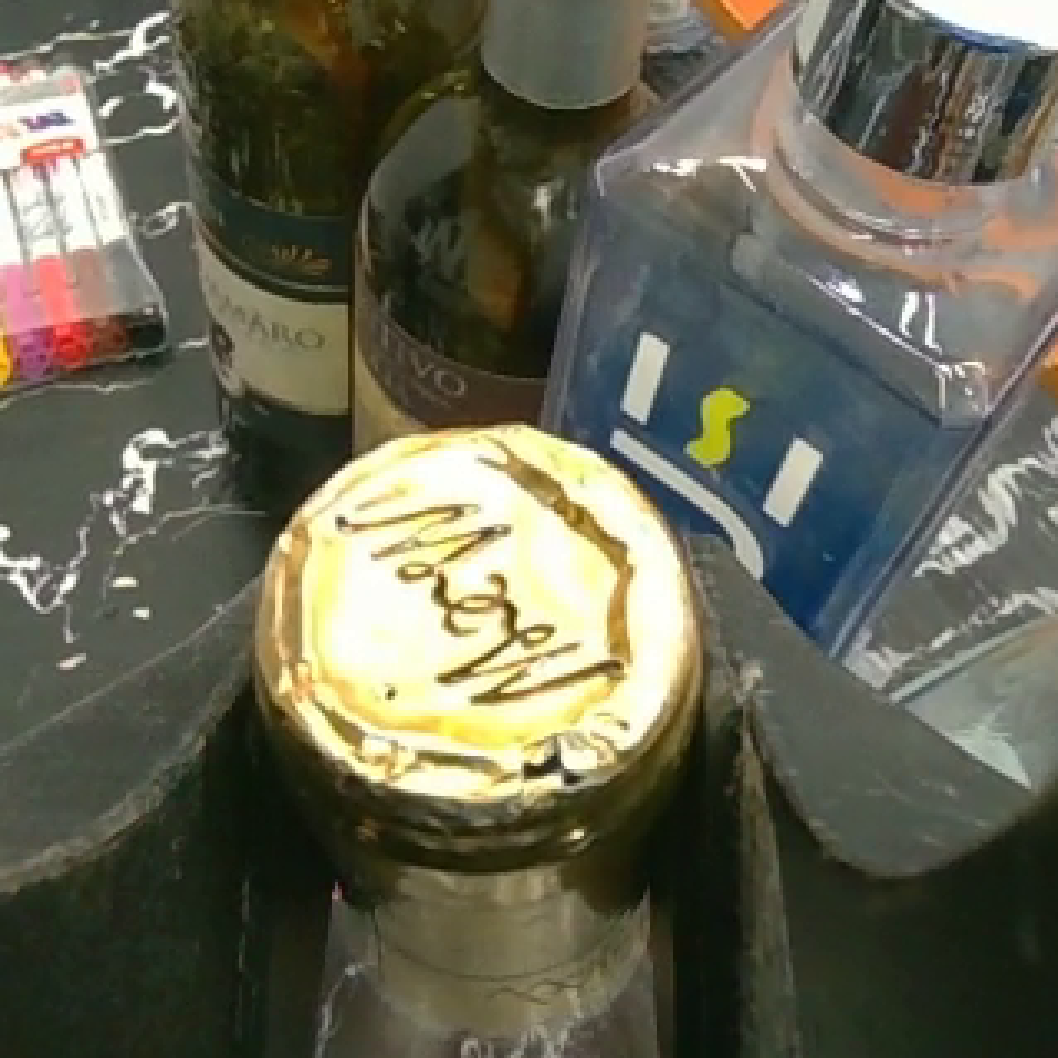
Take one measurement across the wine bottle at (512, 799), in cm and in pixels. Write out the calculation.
True size ≈ 2.5 cm
Opposite edges: (296, 799), (668, 799)
Apparent size = 668 − 296 = 372 px
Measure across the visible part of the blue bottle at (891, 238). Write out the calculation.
True size ≈ 5.5 cm
Opposite edges: (682, 98), (1049, 343)
Apparent size = √((1049 − 682)² + (343 − 98)²) = 441 px
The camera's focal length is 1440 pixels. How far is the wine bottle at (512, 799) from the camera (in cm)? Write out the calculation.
Depth = focal length × true size ÷ apparent size = 1440 × 2.5 ÷ 372 = 9.7 cm
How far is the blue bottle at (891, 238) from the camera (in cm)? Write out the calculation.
Depth = focal length × true size ÷ apparent size = 1440 × 5.5 ÷ 441 = 18.0 cm
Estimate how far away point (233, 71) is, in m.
0.312
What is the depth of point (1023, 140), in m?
0.162
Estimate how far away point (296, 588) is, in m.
0.101
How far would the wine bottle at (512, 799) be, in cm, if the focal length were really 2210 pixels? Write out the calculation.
Depth = focal length × true size ÷ apparent size = 2210 × 2.5 ÷ 372 = 14.9 cm
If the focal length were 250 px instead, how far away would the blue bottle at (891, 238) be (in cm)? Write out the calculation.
Depth = focal length × true size ÷ apparent size = 250 × 5.5 ÷ 441 = 3.1 cm
